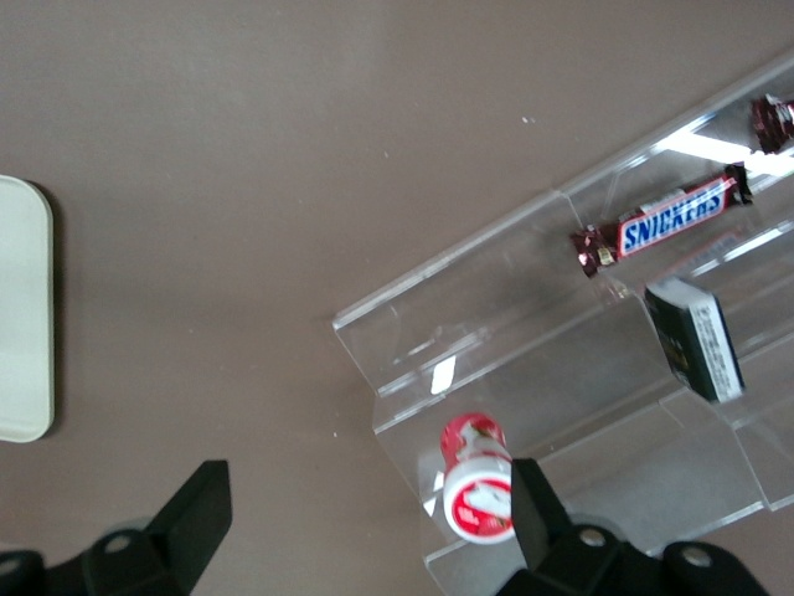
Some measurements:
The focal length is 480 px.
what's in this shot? A clear plastic tiered rack on a grey-brown surface holds a Snickers bar, part of another dark wrapper, a small dark box and a small red and white container, with black gripper fingers at the bottom and part of a pale rounded object at the left edge.
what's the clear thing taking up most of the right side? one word rack
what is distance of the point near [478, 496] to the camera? 301 mm
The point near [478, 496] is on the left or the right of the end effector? Right
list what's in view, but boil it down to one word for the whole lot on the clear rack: items
